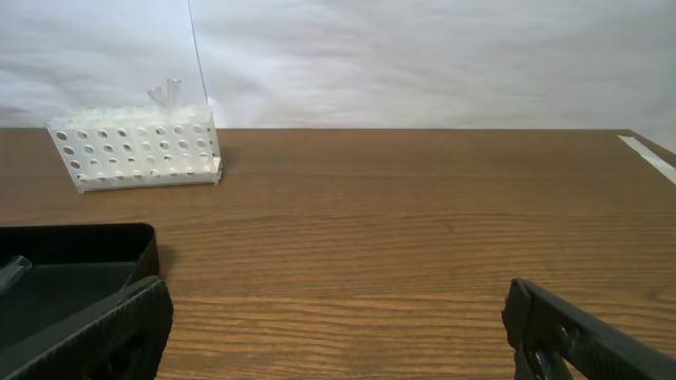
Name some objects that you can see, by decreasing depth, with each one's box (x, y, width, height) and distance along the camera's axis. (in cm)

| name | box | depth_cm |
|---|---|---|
| white test tube rack | [49, 83, 173, 110] | 43.7 |
| clear plastic tube | [148, 87, 20, 22] | 43.6 |
| black plastic bin | [0, 224, 158, 154] | 32.6 |

